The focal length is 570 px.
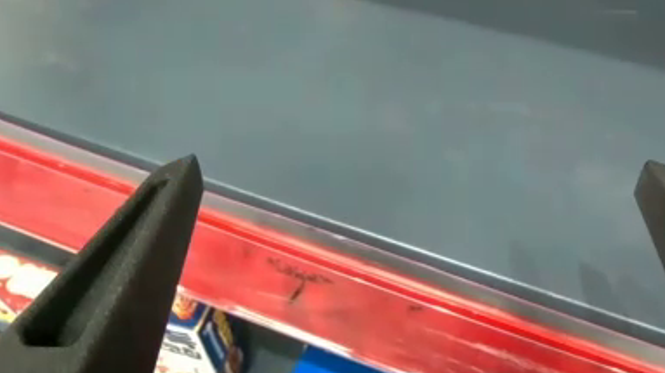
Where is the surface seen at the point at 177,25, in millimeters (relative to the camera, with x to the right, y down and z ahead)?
(-73, -77, 280)

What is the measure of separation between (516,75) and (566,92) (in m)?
0.024

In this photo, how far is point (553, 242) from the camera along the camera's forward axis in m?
0.195

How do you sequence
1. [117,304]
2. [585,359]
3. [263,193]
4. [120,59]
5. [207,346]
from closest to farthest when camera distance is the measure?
[117,304] < [585,359] < [263,193] < [120,59] < [207,346]

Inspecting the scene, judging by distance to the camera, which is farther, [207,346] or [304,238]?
[207,346]

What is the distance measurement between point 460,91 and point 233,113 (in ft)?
0.322

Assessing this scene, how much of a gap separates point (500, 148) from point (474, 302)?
70 mm

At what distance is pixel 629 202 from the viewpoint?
20.4 centimetres

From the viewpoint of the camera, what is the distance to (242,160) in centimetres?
22.6

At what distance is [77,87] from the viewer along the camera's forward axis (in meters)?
0.254

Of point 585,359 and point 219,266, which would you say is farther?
point 219,266

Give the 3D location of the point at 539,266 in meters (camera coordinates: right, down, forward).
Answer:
(0.071, 0.027, 0.189)

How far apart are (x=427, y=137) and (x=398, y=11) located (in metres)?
0.088

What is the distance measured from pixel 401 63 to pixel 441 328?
0.413 feet

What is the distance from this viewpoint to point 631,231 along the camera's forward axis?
0.196m

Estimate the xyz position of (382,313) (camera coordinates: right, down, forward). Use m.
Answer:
(0.018, 0.044, 0.198)

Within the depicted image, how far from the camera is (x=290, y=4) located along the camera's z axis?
0.291 meters

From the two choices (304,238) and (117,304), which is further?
(304,238)

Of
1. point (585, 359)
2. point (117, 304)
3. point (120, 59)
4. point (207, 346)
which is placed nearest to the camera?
point (117, 304)

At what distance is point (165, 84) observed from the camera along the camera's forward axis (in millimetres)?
254

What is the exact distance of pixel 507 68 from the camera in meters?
0.256

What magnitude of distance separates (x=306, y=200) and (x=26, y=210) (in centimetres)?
12.2

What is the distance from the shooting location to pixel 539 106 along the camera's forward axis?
0.238 m
